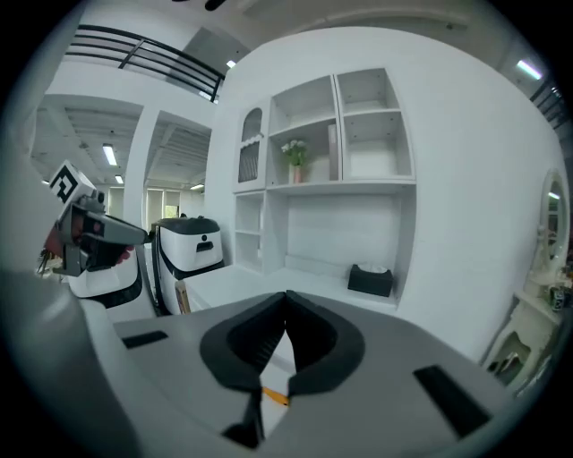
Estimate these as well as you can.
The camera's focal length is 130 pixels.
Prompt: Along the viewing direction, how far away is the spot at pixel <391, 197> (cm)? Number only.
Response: 59.0

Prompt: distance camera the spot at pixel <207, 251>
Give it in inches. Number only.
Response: 41.7

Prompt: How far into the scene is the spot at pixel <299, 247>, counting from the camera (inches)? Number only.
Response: 35.5

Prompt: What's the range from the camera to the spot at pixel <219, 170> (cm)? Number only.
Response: 139.4

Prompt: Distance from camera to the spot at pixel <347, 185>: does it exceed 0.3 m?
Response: Yep

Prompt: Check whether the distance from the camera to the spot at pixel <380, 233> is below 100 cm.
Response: Yep

